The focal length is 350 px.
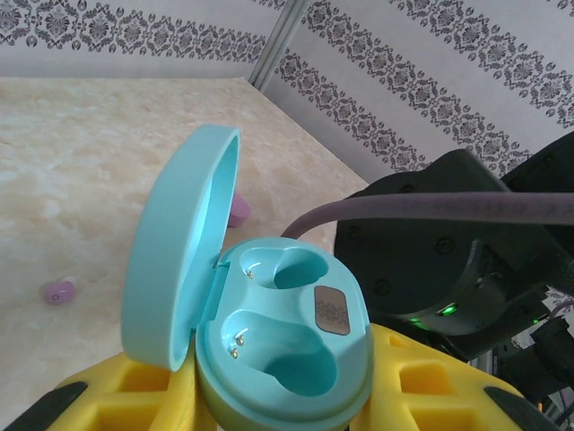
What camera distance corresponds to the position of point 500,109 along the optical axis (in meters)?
0.692

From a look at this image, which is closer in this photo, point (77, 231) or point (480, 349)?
point (480, 349)

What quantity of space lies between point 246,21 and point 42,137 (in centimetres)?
51.7

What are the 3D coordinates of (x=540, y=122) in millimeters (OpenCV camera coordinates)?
(496, -183, 666)

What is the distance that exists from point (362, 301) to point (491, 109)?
768 mm

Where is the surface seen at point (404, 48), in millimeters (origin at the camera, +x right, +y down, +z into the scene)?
(263, -359, 742)

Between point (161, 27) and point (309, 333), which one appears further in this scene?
point (161, 27)

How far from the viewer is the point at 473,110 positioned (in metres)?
0.714

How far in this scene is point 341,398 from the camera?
0.214ft

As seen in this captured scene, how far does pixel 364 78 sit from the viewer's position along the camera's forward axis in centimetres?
80.2

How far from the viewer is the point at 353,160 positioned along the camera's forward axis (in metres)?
0.874

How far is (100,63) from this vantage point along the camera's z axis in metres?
0.550

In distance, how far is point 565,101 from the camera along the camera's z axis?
0.638 metres

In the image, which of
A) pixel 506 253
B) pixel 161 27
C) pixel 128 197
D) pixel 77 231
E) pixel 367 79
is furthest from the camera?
pixel 367 79

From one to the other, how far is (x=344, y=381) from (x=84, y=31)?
599 mm

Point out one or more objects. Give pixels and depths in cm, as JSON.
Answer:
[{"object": "open blue charging case", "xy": [284, 355], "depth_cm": 7.8}]

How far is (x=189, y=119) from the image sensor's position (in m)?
0.599

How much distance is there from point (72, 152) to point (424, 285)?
426mm
